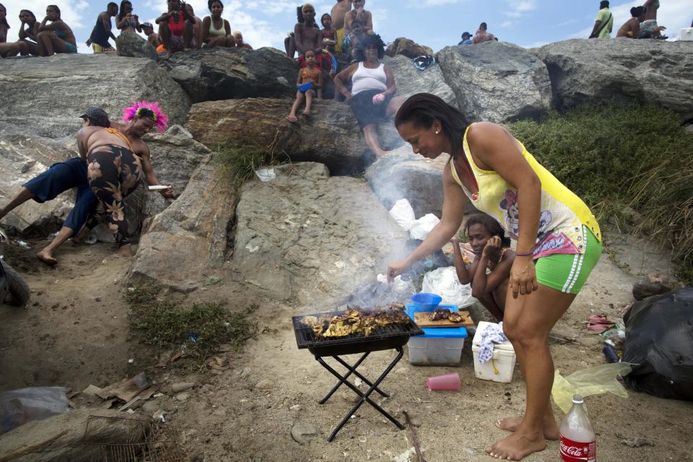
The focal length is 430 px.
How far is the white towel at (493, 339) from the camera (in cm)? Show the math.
Edges: (501, 322), (480, 362)
Physical size: about 38.2 cm
Apparent size = sqrt((501 - 480)^2 + (362 - 322)^2) = 45 px
Depth = focal length * physical size / apparent size = 430 * 38.2 / 45 = 365.0 cm
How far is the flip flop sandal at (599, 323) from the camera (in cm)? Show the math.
Edges: (586, 323), (615, 323)
Physical size: about 30.8 cm
Apparent size = 615 - 586 = 29 px
Depth = focal length * physical size / apparent size = 430 * 30.8 / 29 = 456.7 cm
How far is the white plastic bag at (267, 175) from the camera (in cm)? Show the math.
Edges: (255, 174), (276, 174)
Physical size: about 32.0 cm
Apparent size = 276 - 255 = 21 px
Depth = focal length * physical size / apparent size = 430 * 32.0 / 21 = 655.2 cm
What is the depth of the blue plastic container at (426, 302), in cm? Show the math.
Edges: (411, 299), (442, 300)
Physical size: about 29.9 cm
Apparent size = sqrt((442 - 411)^2 + (300 - 299)^2) = 31 px
Depth = focal length * physical size / apparent size = 430 * 29.9 / 31 = 414.7 cm
